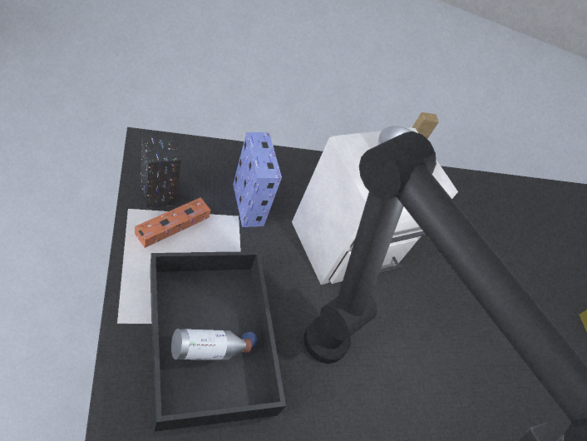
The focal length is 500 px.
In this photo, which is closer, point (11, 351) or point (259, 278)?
point (259, 278)

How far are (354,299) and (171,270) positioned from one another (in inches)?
18.61

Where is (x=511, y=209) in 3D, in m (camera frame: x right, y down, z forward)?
(0.750, -0.039, 1.701)

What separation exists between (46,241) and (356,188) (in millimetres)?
1417

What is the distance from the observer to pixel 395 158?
75.8 centimetres

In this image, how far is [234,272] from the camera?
1.27m

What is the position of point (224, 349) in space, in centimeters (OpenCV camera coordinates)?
(-14.7, 27.5, 105.5)

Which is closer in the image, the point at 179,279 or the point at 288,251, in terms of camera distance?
the point at 179,279

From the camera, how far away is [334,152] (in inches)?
45.05

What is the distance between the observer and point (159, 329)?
1.13 meters

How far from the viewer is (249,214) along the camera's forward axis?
1.32 meters

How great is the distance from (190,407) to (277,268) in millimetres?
415

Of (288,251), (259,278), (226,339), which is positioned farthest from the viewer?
(288,251)

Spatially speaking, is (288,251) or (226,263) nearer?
(226,263)

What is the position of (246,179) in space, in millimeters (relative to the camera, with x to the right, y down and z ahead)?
(-122, -107, 1298)

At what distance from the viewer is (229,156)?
150.0cm

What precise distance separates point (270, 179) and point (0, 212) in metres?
1.35

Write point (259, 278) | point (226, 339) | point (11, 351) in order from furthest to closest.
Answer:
1. point (11, 351)
2. point (259, 278)
3. point (226, 339)

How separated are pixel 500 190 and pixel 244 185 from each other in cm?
96.0

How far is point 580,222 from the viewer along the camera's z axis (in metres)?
1.76

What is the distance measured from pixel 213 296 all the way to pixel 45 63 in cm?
192.8

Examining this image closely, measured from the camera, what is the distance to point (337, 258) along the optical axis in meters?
1.22

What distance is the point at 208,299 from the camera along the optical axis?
120.7cm
